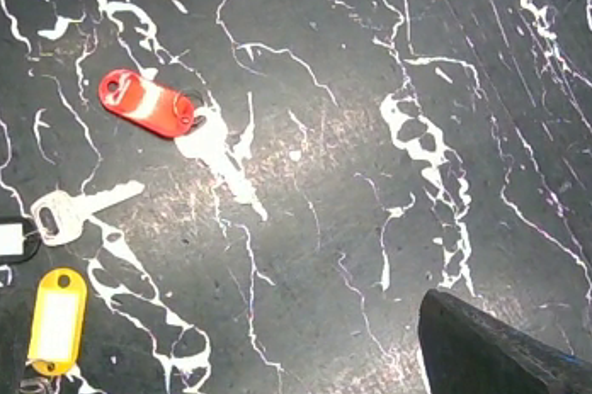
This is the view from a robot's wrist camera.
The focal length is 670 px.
A horizontal line sweeps up the photo from the bottom edge. Which of the red key at 147,101 or the yellow key at 55,318 does it touch first? -> the yellow key
The red key at 147,101 lands on which side, right or left, if the image is flipped top-to-bottom? -> left
Packing a shelf left to right in the order shown in the photo, does the yellow key at 55,318 go in after or before the red key at 147,101? -> before
Drag the yellow key at 55,318 horizontally toward the nearest side edge of the frame. Which of its sides is at the back, left or right? -> right
